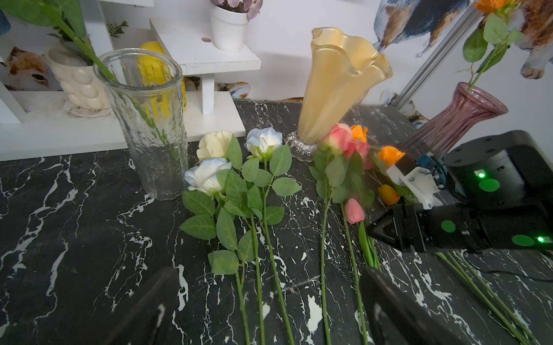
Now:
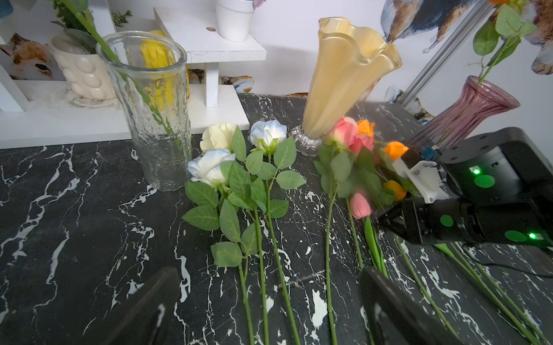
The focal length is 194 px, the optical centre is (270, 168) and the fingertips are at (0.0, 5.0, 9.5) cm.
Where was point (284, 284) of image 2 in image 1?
[280, 291]
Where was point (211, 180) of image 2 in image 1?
[207, 189]
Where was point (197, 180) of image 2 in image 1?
[194, 189]
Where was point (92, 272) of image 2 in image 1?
[91, 283]
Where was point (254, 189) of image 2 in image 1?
[250, 197]
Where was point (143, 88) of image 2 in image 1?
[140, 105]
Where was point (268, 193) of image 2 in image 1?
[264, 200]
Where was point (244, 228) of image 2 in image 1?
[241, 235]
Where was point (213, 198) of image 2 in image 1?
[210, 206]
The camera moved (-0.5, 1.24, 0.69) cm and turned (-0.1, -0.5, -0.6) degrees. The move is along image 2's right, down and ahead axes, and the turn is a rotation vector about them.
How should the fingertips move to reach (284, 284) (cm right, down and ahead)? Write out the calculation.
In image 1: (280, 291)
Lens distortion: small
Without the rotation = (280, 291) rotated by (0.1, 0.5, 0.6) degrees = (280, 291)
Disparity in y = 291 - 284 = 7 px, too small to triangulate
Depth by eye ≈ 27.0 cm
Right of the camera ≈ 2.0 cm
Down from the camera ≈ 15.3 cm
Offset = (right, down, depth) - fingertips = (2.0, 15.3, 27.0) - (0.0, 5.0, 9.5) = (2.0, 10.3, 17.5) cm
Between the fingers? no
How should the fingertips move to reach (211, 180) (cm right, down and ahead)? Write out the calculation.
In image 1: (207, 189)
Lens distortion: small
Without the rotation = (207, 189) rotated by (0.1, 0.5, 0.6) degrees = (209, 188)
Disparity in y = 188 - 180 = 8 px, too small to triangulate
Depth by eye ≈ 30.8 cm
Right of the camera ≈ -9.5 cm
Down from the camera ≈ 1.8 cm
Offset = (right, down, depth) - fingertips = (-9.5, 1.8, 30.8) - (0.0, 5.0, 9.5) = (-9.5, -3.2, 21.3) cm
Between the fingers? no
